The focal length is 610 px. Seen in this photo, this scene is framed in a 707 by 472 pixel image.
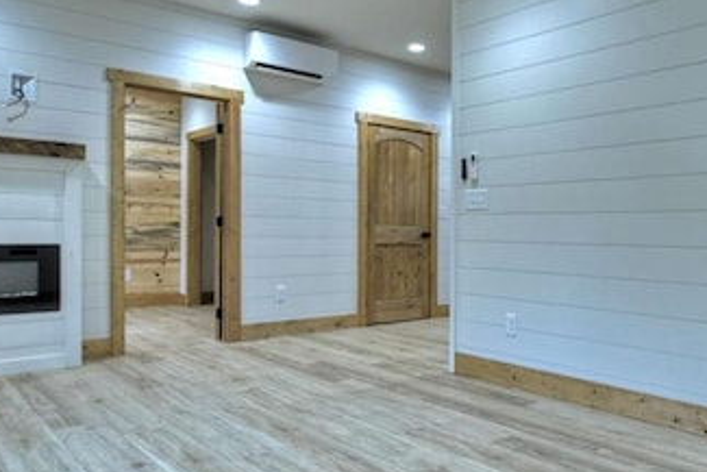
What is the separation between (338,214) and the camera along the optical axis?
613 cm

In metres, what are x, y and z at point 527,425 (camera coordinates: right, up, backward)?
(0.88, -0.95, -2.96)

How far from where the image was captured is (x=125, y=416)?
11.5 feet

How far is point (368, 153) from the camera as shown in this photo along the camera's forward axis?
20.5ft

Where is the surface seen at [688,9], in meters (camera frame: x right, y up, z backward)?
(1.63, 1.11, -2.73)

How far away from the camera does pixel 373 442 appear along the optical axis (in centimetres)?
283

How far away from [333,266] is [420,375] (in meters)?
2.19

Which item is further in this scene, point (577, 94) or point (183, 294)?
point (183, 294)

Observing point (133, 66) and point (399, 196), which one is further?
point (399, 196)

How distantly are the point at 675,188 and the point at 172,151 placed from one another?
22.5 ft

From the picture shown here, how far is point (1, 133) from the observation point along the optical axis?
15.8 ft

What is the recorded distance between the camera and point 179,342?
5.69 meters

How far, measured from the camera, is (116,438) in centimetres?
315

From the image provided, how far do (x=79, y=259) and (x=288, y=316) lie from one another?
68.2 inches

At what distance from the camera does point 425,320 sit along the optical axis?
21.7 feet

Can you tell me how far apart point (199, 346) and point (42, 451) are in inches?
95.2

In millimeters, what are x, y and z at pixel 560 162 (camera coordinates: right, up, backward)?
(1211, 433, -3411)

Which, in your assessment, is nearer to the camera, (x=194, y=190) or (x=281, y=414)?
(x=281, y=414)

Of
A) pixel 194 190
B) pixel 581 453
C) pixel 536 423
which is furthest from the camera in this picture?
pixel 194 190

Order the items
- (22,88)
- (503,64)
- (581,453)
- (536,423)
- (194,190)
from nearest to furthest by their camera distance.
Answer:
1. (581,453)
2. (536,423)
3. (503,64)
4. (22,88)
5. (194,190)

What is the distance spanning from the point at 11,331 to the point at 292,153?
97.8 inches

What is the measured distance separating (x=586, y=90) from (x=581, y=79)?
0.24 ft

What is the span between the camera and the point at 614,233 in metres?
3.09
